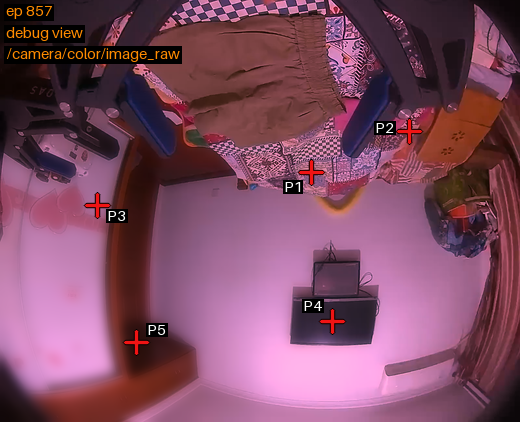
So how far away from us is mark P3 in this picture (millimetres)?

1009 millimetres

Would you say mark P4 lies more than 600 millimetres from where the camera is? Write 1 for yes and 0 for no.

1

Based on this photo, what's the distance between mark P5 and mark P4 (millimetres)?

2043 millimetres

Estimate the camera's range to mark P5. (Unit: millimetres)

1542 millimetres

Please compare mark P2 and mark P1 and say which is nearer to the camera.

Mark P2

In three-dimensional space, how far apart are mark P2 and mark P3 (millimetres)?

1725 millimetres

